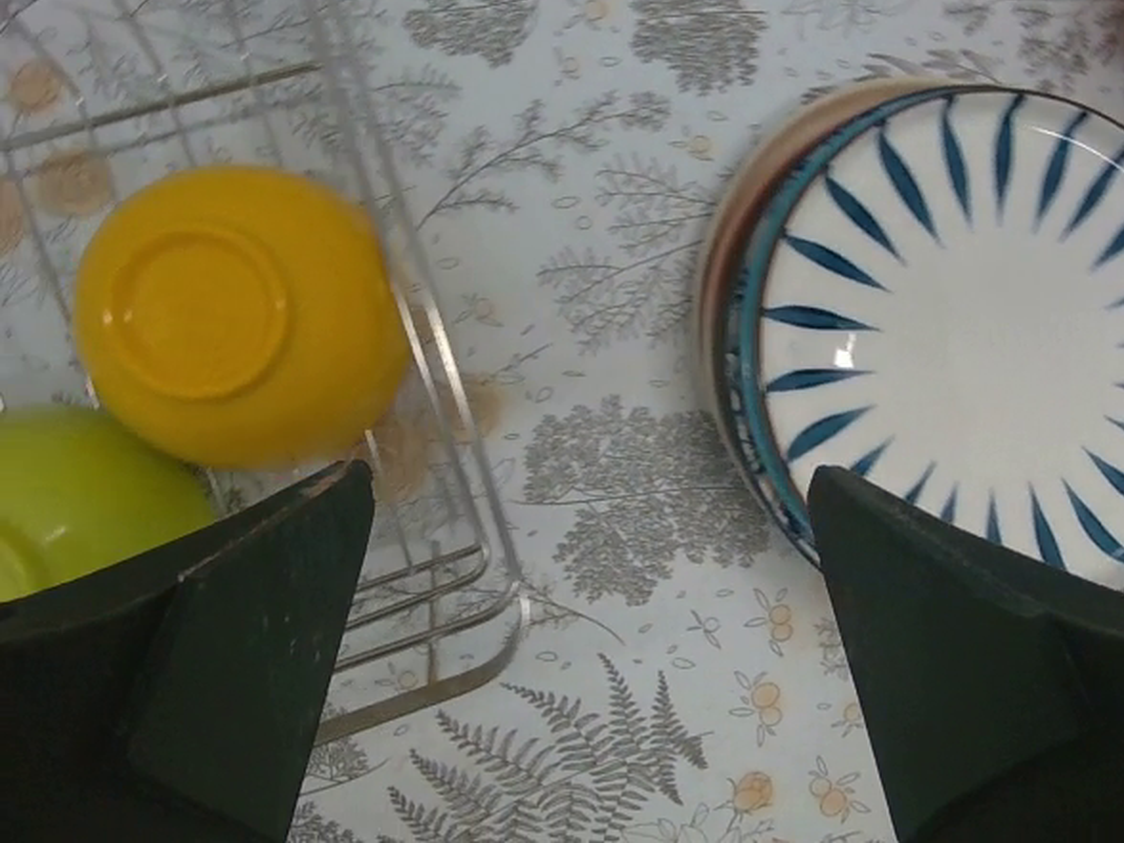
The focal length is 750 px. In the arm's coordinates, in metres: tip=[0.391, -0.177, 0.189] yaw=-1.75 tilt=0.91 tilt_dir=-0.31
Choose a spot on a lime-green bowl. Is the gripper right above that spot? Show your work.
Lime-green bowl: pixel (90, 497)
Where the gripper would land: (527, 442)
Gap right in the picture ≈ -0.143 m
Gap up in the picture ≈ -0.015 m
Picture right, in the arm's axes = (cos(yaw), sin(yaw)) = (cos(-1.75), sin(-1.75)) = (-0.178, -0.984)
Picture up, in the arm's axes = (-sin(yaw), cos(yaw)) = (0.984, -0.178)
Move = gap right × picture right + gap up × picture up = -0.143 × (-0.178, -0.984) + (-0.015) × (0.984, -0.178) = (0.011, 0.143) m
Target = tip + move = (0.391, -0.177) + (0.011, 0.143) = (0.402, -0.034) m
Length of the move = √(0.011² + 0.143²) = 0.143 m
Lined up (within 0.02 m)? 0.143 ≥ 0.02, so no
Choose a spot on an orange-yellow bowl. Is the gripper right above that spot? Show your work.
Orange-yellow bowl: pixel (239, 335)
Where the gripper would land: (527, 442)
Gap right in the picture ≈ -0.092 m
Gap up in the picture ≈ 0.036 m
Picture right, in the arm's axes = (cos(yaw), sin(yaw)) = (cos(-1.75), sin(-1.75)) = (-0.178, -0.984)
Picture up, in the arm's axes = (-sin(yaw), cos(yaw)) = (0.984, -0.178)
Move = gap right × picture right + gap up × picture up = -0.092 × (-0.178, -0.984) + 0.036 × (0.984, -0.178) = (0.052, 0.084) m
Target = tip + move = (0.391, -0.177) + (0.052, 0.084) = (0.443, -0.093) m
Length of the move = √(0.052² + 0.084²) = 0.099 m
Lined up (within 0.02 m)? 0.099 ≥ 0.02, so no
